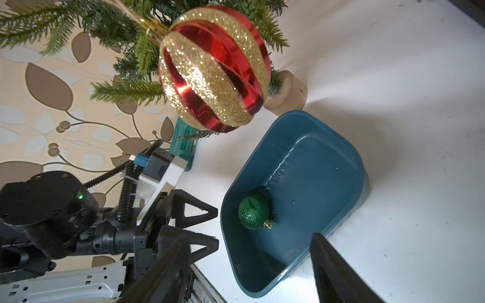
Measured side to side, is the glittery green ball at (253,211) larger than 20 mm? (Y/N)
Y
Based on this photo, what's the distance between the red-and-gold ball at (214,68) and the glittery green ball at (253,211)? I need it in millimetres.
It comes to 262 mm.
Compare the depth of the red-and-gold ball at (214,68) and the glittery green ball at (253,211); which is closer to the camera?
That would be the red-and-gold ball.
